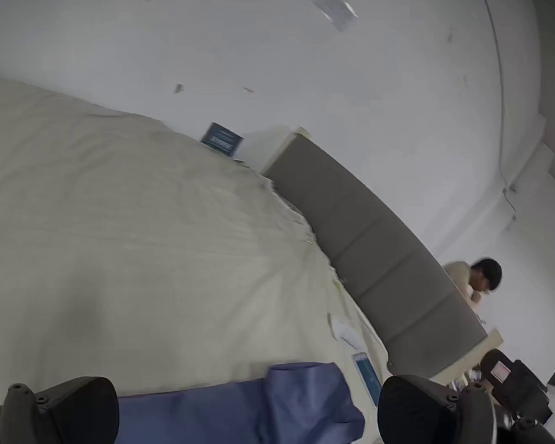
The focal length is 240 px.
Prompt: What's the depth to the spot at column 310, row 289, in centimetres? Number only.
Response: 59.1

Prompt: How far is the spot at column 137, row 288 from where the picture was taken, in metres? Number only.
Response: 0.274

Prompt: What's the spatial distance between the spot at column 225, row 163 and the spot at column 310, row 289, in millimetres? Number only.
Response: 643

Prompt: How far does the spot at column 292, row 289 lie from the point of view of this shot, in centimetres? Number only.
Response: 53.5

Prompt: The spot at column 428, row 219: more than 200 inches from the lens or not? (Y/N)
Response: N

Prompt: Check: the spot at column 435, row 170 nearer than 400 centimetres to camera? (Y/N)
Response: Y

